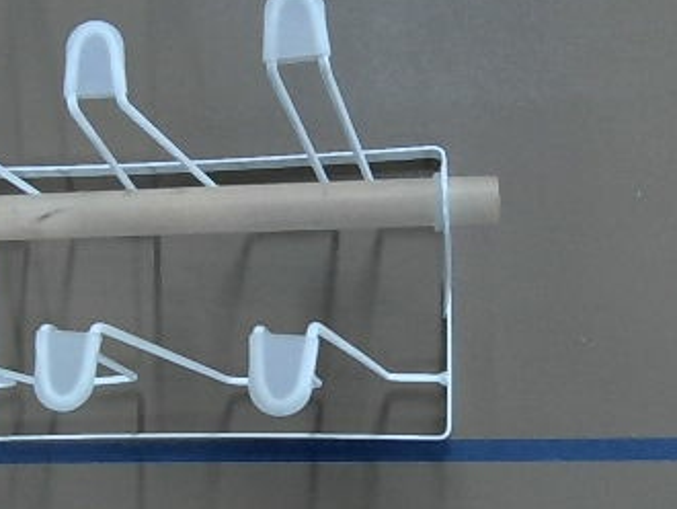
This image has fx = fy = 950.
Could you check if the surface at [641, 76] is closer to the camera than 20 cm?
no

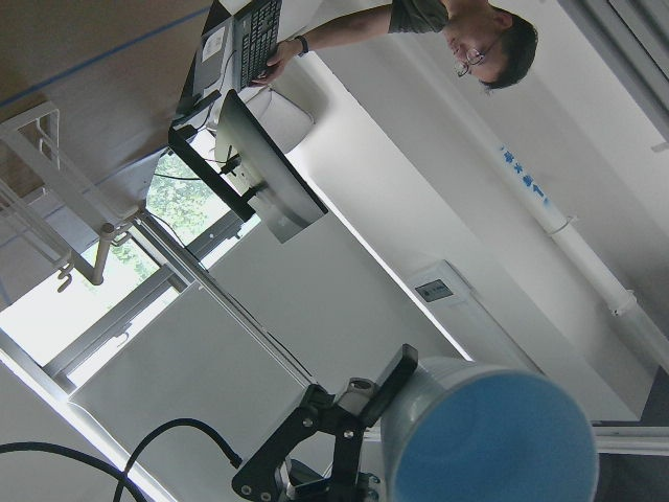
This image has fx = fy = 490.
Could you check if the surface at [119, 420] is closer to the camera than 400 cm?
yes

